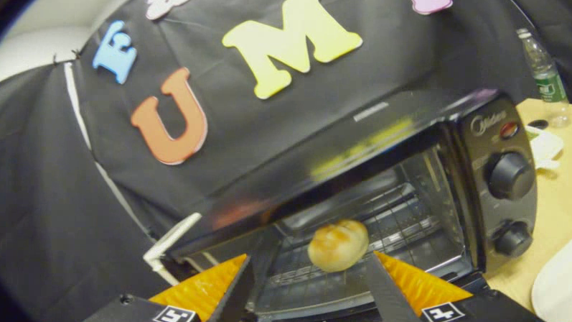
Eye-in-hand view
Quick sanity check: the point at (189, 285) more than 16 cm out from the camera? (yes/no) no
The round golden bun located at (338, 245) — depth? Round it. About 27 cm.
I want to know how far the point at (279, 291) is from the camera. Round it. It's about 26 cm away.
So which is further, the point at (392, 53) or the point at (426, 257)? The point at (392, 53) sits farther back.
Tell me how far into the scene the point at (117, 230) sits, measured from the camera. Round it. The depth is 71 cm.
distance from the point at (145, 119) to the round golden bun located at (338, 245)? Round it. Looks like 78 cm.
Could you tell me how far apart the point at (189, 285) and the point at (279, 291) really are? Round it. Straight line: 21 cm.
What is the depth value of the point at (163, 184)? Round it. The point at (163, 184) sits about 74 cm away.
